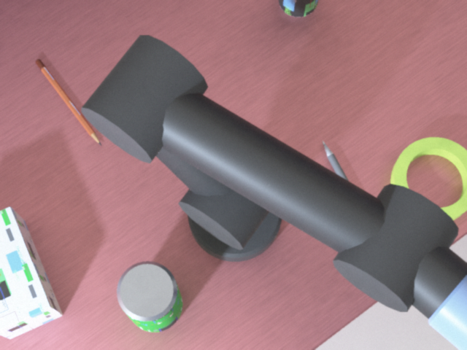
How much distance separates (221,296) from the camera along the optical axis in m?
1.109

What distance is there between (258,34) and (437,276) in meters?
0.464

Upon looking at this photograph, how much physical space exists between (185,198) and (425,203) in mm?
261

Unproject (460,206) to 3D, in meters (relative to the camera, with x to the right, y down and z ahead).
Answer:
(0.279, 0.039, 1.115)

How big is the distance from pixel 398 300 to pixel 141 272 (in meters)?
0.283

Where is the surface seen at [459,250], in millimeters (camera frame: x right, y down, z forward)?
(462, 155, 1862)

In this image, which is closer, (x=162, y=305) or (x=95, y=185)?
(x=162, y=305)

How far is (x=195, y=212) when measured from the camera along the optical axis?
3.270ft

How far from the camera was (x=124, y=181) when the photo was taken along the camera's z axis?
1148mm

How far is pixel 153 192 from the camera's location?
1.144m

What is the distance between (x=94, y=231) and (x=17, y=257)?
4.61 inches

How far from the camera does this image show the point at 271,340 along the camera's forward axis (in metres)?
1.095

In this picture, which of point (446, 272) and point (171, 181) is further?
point (171, 181)

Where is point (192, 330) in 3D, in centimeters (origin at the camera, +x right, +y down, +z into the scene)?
(-5.0, 18.8, 109.8)

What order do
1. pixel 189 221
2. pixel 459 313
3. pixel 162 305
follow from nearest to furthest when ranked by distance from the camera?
pixel 459 313
pixel 162 305
pixel 189 221

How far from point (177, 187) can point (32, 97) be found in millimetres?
225

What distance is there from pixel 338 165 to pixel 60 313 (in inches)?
15.21

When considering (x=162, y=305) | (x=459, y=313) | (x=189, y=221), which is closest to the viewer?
(x=459, y=313)

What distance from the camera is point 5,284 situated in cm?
103.6

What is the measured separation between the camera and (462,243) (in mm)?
1866

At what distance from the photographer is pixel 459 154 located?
1.134 m

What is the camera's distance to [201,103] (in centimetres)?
89.7

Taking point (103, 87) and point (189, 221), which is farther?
point (189, 221)
